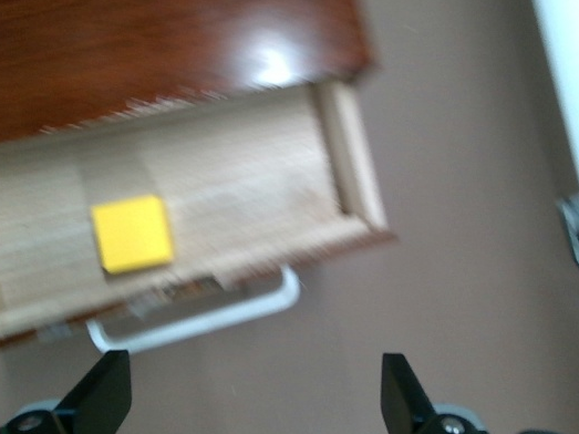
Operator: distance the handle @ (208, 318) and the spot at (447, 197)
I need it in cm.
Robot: ~35.3 centimetres
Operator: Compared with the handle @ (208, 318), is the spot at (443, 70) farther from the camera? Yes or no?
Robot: yes
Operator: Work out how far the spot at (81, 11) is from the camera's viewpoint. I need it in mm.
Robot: The spot at (81, 11) sits about 282 millimetres away.
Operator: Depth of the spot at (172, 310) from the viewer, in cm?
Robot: The depth is 48.9 centimetres.
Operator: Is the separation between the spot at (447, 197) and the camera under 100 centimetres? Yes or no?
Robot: yes
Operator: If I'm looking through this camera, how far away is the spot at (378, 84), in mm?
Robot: 543 millimetres.
